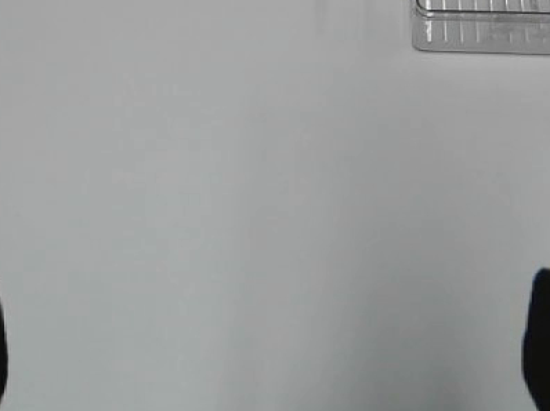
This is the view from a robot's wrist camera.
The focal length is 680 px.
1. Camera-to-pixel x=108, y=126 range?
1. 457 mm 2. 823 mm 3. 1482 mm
1.
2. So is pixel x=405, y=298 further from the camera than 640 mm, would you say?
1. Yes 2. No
2.
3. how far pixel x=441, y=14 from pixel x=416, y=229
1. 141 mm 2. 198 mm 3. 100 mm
1.
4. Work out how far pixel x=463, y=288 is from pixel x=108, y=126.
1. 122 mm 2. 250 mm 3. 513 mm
2.
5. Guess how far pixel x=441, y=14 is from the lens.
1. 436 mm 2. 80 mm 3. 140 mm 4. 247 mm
1.
